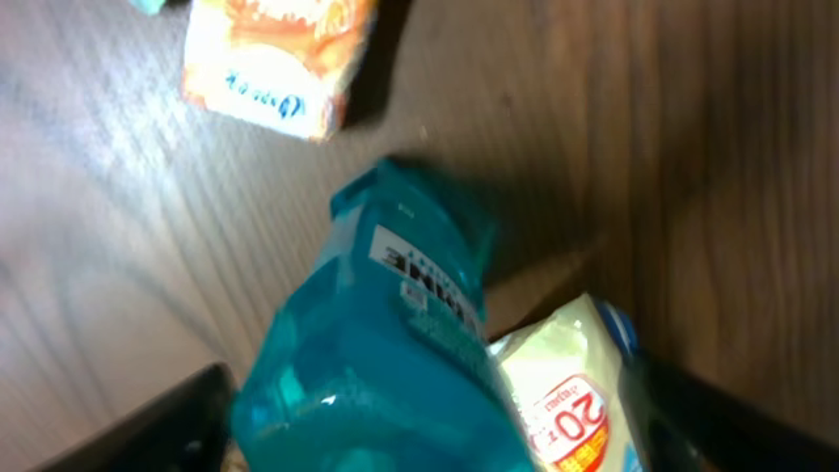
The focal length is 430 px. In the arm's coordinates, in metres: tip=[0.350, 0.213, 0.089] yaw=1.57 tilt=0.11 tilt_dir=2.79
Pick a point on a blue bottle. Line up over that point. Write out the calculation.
Blue bottle: at (374, 393)
Going straight down, the gripper lands at: (414, 390)
Gap right in the image: about -0.007 m
Gap up in the image: about 0.015 m
Image right, in the arm's axes = (cos(yaw), sin(yaw)) = (cos(1.57), sin(1.57)) = (0.001, 1.000)
Image up, in the arm's axes = (-sin(yaw), cos(yaw)) = (-1.000, 0.001)
Move = gap right * image right + gap up * image up = -0.007 * (0.001, 1.000) + 0.015 * (-1.000, 0.001) = (-0.015, -0.007) m
New position = tip + move = (0.350, 0.213) + (-0.015, -0.007) = (0.335, 0.206) m
Length of the move = sqrt((-0.015)^2 + (-0.007)^2) = 0.017 m
Lined up before moving (within 0.02 m)? 0.017 < 0.02, so yes
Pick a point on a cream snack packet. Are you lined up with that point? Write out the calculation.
Cream snack packet: at (272, 54)
Going straight down, the gripper lands at: (414, 390)
Gap right in the image: about -0.043 m
Gap up in the image: about 0.074 m
Image right, in the arm's axes = (cos(yaw), sin(yaw)) = (cos(1.57), sin(1.57)) = (0.001, 1.000)
Image up, in the arm's axes = (-sin(yaw), cos(yaw)) = (-1.000, 0.001)
Move = gap right * image right + gap up * image up = -0.043 * (0.001, 1.000) + 0.074 * (-1.000, 0.001) = (-0.074, -0.043) m
New position = tip + move = (0.350, 0.213) + (-0.074, -0.043) = (0.276, 0.170) m
Length of the move = sqrt((-0.074)^2 + (-0.043)^2) = 0.086 m
Lined up (within 0.02 m)? 0.086 >= 0.02, so no
